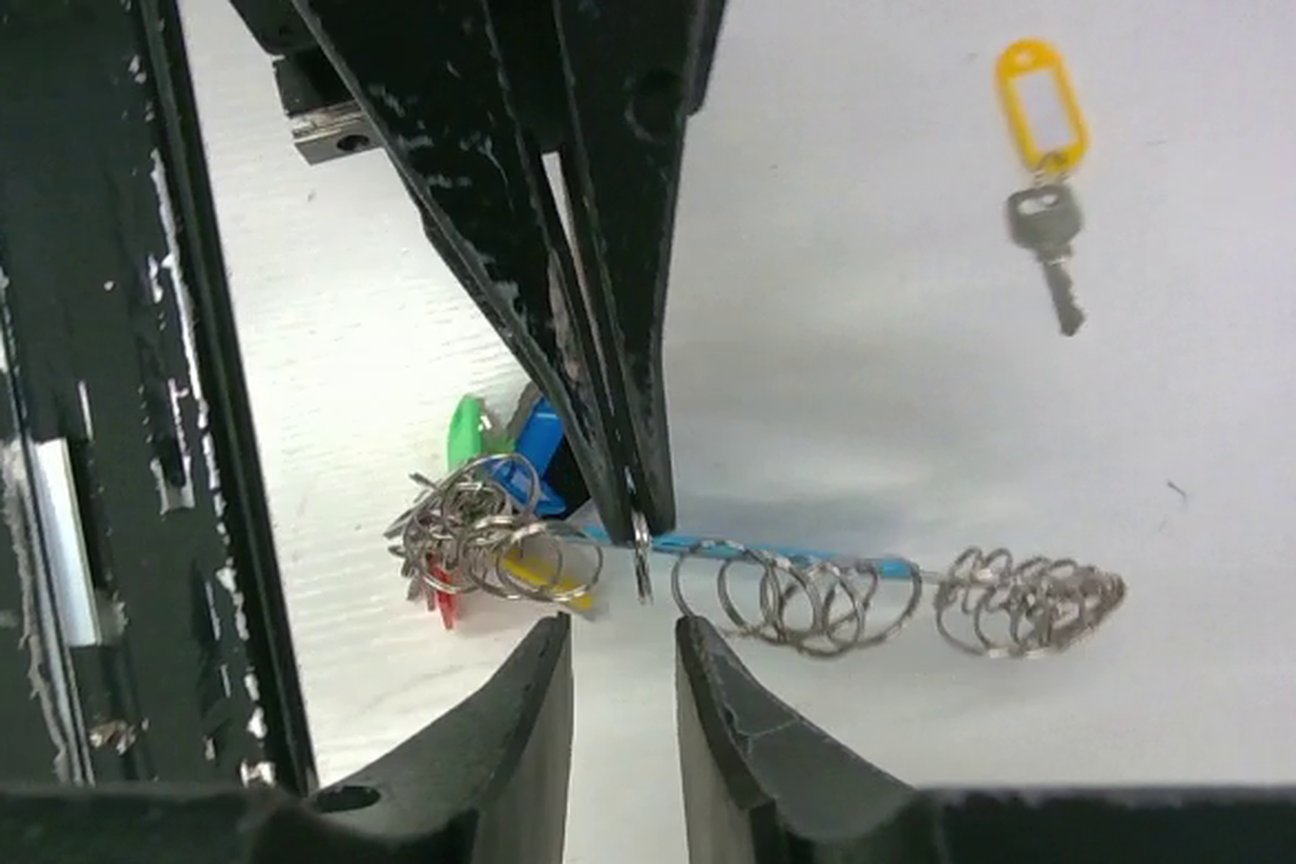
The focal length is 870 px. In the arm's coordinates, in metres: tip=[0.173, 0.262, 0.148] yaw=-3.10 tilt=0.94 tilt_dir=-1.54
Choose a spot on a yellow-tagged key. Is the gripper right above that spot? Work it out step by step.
Yellow-tagged key: pixel (1037, 94)
Where the gripper would land: (618, 604)
Gap right in the image ≈ 0.145 m
Gap up in the image ≈ 0.177 m
Image right, in the arm's axes = (cos(yaw), sin(yaw)) = (cos(-3.10), sin(-3.10)) = (-0.999, -0.042)
Image up, in the arm's axes = (-sin(yaw), cos(yaw)) = (0.042, -0.999)
Move = gap right · image right + gap up · image up = 0.145 · (-0.999, -0.042) + 0.177 · (0.042, -0.999) = (-0.137, -0.183) m
Goal = tip + move = (0.173, 0.262) + (-0.137, -0.183) = (0.036, 0.079) m
Distance to move = √((-0.137)² + (-0.183)²) = 0.229 m
Lined up (within 0.02 m)? 0.229 ≥ 0.02, so no
